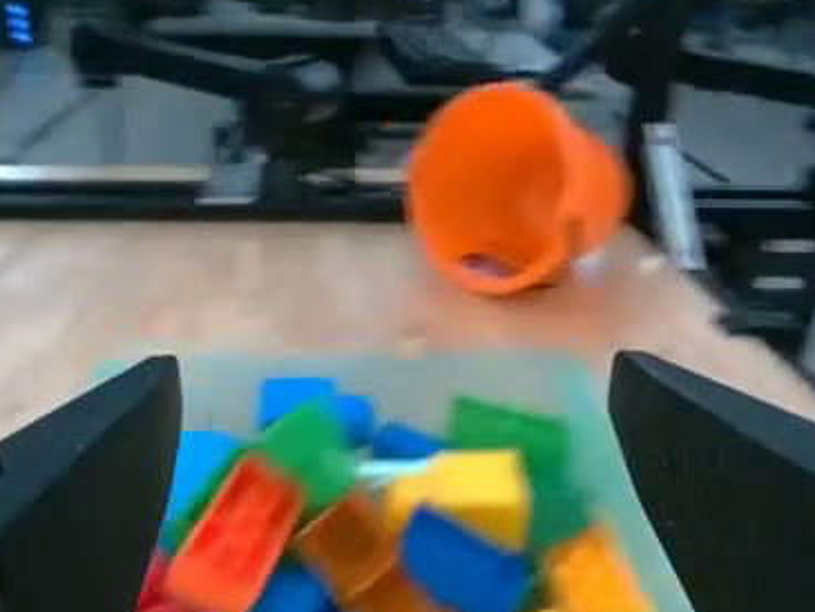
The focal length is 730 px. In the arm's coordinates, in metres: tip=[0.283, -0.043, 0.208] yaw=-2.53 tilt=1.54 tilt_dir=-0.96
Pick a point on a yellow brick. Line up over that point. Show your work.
Yellow brick: at (595, 588)
Going straight down, the gripper lands: below the picture
Error right in the picture ≈ 0.104 m
Error up in the picture ≈ 0.131 m
Picture right, in the arm's axes = (cos(yaw), sin(yaw)) = (cos(-2.53), sin(-2.53)) = (-0.819, -0.574)
Picture up, in the arm's axes = (-sin(yaw), cos(yaw)) = (0.574, -0.819)
Move = error right × picture right + error up × picture up = 0.104 × (-0.819, -0.574) + 0.131 × (0.574, -0.819) = (-0.010, -0.167) m
Target = tip + move = (0.283, -0.043) + (-0.010, -0.167) = (0.273, -0.210) m
Distance to move = √((-0.010)² + (-0.167)²) = 0.167 m
Lined up to begin with (within 0.02 m)? 0.167 ≥ 0.02, so no
